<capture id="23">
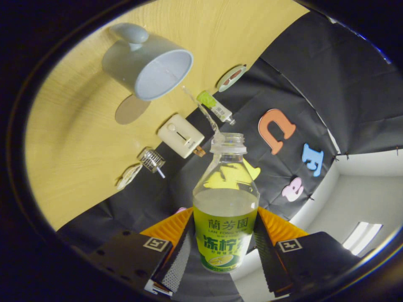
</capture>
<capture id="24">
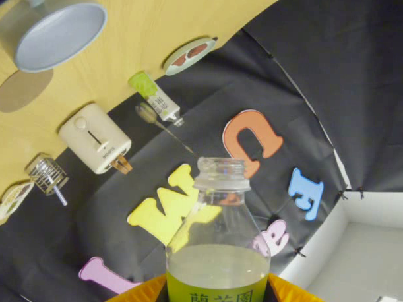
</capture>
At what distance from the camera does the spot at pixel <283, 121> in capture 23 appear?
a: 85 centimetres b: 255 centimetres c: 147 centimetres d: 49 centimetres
a
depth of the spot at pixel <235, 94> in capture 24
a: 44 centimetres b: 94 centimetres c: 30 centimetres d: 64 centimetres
b
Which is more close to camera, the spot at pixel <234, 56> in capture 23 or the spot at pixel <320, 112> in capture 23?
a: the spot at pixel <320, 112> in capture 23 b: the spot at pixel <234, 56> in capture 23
b
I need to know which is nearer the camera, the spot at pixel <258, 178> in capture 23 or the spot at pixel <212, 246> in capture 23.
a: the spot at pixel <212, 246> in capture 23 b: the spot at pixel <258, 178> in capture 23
a
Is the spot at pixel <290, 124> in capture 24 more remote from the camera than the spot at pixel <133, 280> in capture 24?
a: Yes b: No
a
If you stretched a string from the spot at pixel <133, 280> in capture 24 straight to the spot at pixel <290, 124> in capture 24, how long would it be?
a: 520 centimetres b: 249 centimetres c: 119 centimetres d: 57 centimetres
c
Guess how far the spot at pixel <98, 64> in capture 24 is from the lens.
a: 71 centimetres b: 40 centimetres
b
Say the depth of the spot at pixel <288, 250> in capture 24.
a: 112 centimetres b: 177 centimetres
a
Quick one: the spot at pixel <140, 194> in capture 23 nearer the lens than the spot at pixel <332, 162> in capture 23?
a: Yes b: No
a
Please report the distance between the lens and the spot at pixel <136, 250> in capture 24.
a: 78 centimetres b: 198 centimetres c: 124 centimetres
a
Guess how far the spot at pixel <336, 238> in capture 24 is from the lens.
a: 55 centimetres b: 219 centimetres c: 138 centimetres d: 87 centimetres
c
